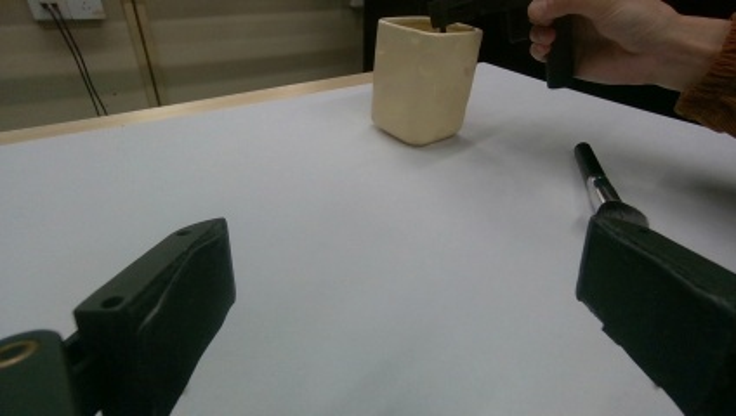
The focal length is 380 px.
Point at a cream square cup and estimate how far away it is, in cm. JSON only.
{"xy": [426, 65], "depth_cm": 33.3}
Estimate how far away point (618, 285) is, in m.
0.080
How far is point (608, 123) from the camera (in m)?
0.484
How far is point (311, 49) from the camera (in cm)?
169.7
